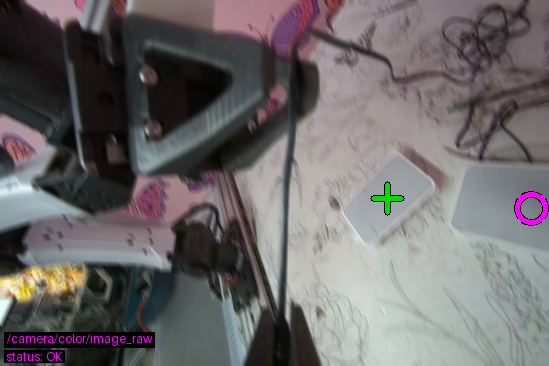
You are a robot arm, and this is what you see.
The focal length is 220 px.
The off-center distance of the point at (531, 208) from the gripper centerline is 21.1 cm right.
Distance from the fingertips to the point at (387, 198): 23.0 cm.
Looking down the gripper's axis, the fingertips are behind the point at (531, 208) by 9.6 cm.
